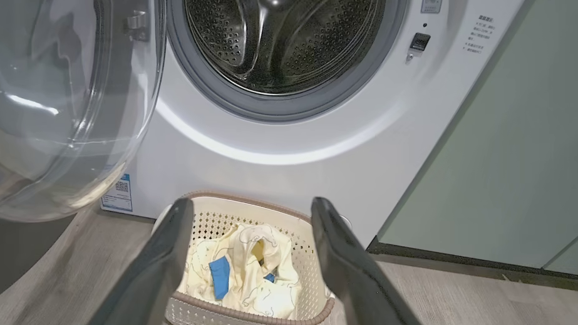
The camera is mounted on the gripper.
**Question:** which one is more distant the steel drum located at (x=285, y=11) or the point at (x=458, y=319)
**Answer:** the point at (x=458, y=319)

